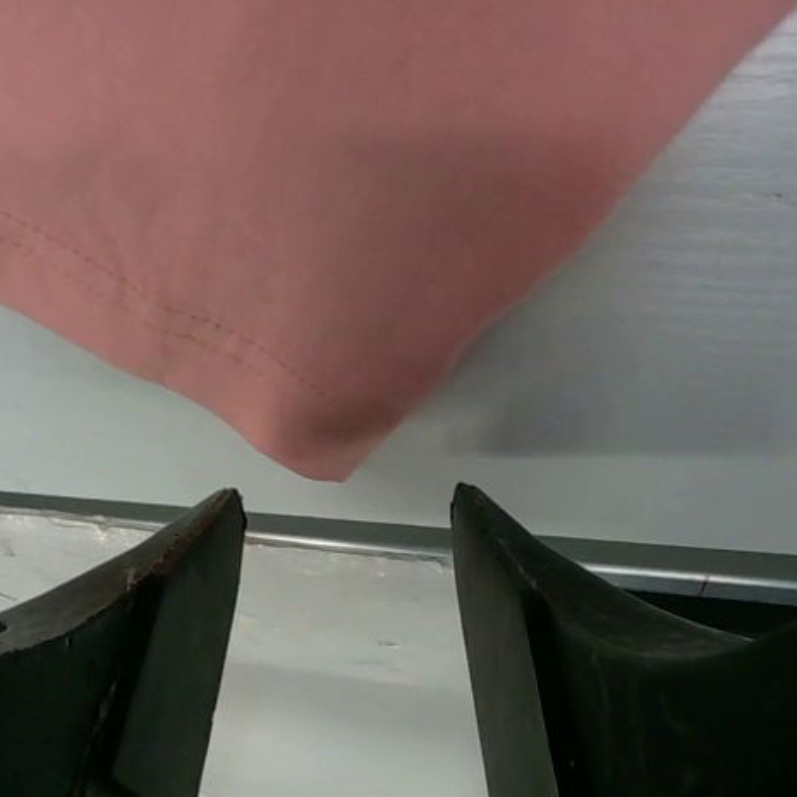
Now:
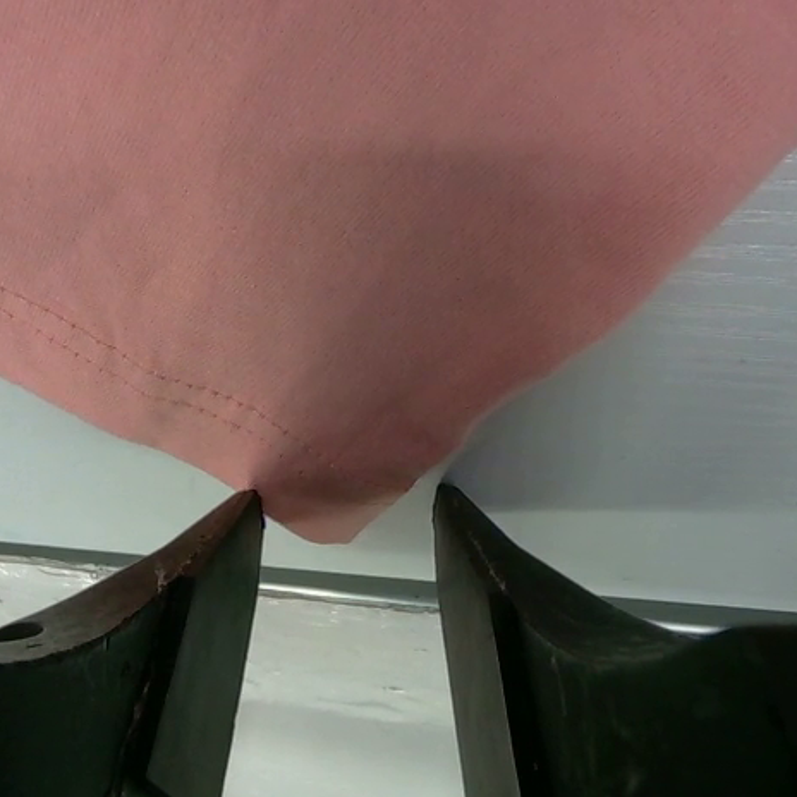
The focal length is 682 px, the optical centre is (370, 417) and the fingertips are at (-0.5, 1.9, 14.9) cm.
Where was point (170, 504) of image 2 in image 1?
[177, 445]
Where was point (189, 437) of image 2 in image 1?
[193, 371]
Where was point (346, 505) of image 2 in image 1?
[340, 439]
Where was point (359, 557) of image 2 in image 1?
[354, 500]
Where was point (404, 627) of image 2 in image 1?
[399, 577]
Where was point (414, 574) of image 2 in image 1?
[409, 519]
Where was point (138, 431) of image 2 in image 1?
[145, 366]
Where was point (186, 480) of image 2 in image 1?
[190, 419]
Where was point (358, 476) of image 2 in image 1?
[351, 409]
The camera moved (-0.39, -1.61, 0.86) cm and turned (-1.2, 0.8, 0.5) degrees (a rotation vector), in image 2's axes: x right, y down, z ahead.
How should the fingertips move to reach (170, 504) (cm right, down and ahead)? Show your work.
Same point in image 1: (177, 445)
Lens distortion: small
With the camera's turn undone = (177, 445) rotated by (1.2, -0.8, -0.5) degrees = (167, 433)
Disparity in y = 433 - 504 = -71 px
Pixels from centre = 433 - 417 = 16 px
Depth = (focal length * move down - pixels from centre * move ahead) / disparity = (682 * (-1.61) - 16 * 0.86) / (-71) = (-1098.02 - 13.76) / (-71) = -1111.78 / (-71) = 15.7 cm
Right of the camera = (x - centre x) * depth / focal length = (170 - 370) * 15.7 / 682 = -4.6 cm
Down from the camera = (y - centre y) * depth / focal length = (504 - 417) * 15.7 / 682 = 2.0 cm
From the fingertips = (right, down, depth) - fingertips = (-4.6, 2.0, 15.7) - (-0.5, 1.9, 14.9) = (-4.1, 0.1, 0.8) cm
Would closing now pinch that exact spot? maybe
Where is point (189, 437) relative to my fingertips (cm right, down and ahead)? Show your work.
Same point in image 1: (193, 371)
Lens distortion: small
With the camera's turn undone = (193, 371) rotated by (1.2, -0.8, -0.5) degrees = (182, 358)
Disparity in y = 358 - 437 = -79 px
Pixels from centre = 358 - 417 = -59 px
Depth = (focal length * move down - pixels from centre * move ahead) / disparity = (682 * (-1.61) - (-59) * 0.86) / (-79) = (-1098.02 - (-50.74)) / (-79) = -1047.28 / (-79) = 13.3 cm
Right of the camera = (x - centre x) * depth / focal length = (189 - 370) * 13.3 / 682 = -3.5 cm
Down from the camera = (y - centre y) * depth / focal length = (437 - 417) * 13.3 / 682 = 0.4 cm
From the fingertips = (right, down, depth) - fingertips = (-3.5, 0.4, 13.3) - (-0.5, 1.9, 14.9) = (-3.0, -1.5, -1.6) cm
Would closing now pinch that exact spot? no
